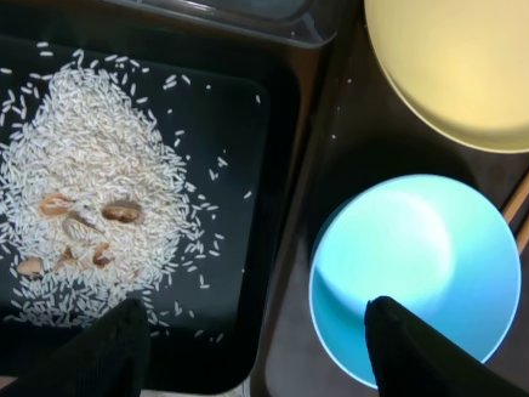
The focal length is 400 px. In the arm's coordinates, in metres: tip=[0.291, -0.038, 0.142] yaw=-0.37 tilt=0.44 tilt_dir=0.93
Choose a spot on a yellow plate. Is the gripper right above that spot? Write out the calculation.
Yellow plate: at (506, 34)
Spot straight below the gripper: (221, 225)
Gap right in the picture ~ 0.183 m
Gap up in the picture ~ 0.125 m
Picture right, in the arm's axes = (cos(yaw), sin(yaw)) = (cos(-0.37), sin(-0.37)) = (0.932, -0.362)
Picture up, in the arm's axes = (-sin(yaw), cos(yaw)) = (0.362, 0.932)
Move = gap right * picture right + gap up * picture up = 0.183 * (0.932, -0.362) + 0.125 * (0.362, 0.932) = (0.216, 0.050) m
Target = tip + move = (0.291, -0.038) + (0.216, 0.050) = (0.507, 0.012) m
Distance to move = sqrt(0.216**2 + 0.050**2) = 0.222 m
Lined up (within 0.02 m)? 0.222 >= 0.02, so no
